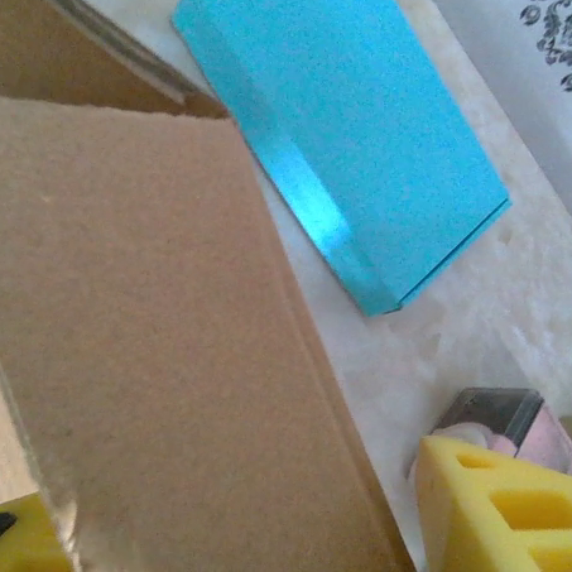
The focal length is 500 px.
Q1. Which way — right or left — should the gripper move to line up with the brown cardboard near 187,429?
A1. left

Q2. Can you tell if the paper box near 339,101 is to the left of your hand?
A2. No

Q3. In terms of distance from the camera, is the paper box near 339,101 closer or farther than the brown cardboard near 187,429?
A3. farther

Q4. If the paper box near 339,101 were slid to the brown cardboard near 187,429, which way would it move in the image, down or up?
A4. down

